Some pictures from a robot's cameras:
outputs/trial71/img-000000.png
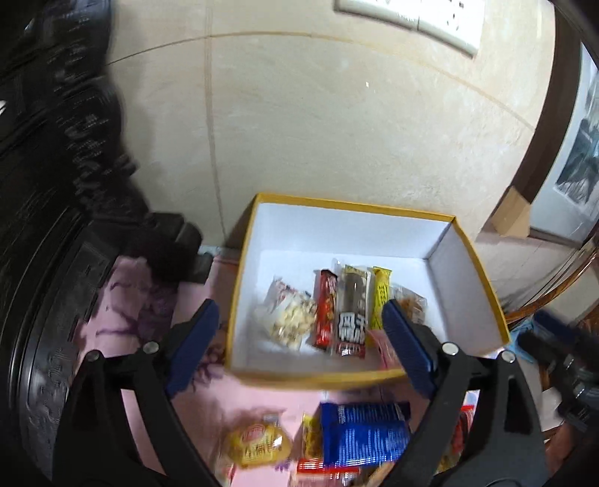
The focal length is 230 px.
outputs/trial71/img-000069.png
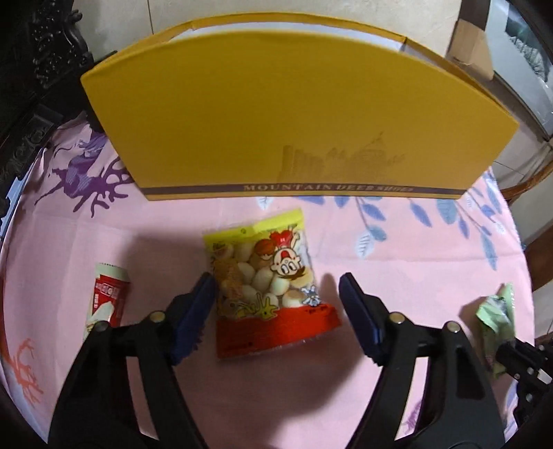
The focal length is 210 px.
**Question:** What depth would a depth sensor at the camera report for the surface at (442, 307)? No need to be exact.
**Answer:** About 0.12 m

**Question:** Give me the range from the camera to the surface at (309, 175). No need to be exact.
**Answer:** About 0.14 m

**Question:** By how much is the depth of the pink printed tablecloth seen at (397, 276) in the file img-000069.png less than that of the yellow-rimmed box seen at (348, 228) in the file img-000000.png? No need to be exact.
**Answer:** 0.21 m

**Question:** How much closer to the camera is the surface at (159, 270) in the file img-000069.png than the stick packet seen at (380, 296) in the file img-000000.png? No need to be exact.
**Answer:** 0.19 m

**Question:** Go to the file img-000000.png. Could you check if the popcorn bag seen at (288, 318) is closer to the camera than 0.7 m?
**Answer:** Yes

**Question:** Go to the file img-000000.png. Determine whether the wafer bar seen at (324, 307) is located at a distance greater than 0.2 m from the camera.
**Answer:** Yes

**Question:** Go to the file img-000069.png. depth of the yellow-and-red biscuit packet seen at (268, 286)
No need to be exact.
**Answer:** About 0.11 m

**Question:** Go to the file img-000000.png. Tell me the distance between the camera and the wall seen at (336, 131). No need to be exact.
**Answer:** About 0.24 m

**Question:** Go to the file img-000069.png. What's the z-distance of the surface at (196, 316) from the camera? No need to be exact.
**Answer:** About 0.08 m

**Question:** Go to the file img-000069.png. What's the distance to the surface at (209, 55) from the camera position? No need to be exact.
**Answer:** About 0.07 m

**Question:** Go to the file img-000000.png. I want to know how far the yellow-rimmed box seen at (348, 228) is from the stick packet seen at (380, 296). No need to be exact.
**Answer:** About 0.11 m

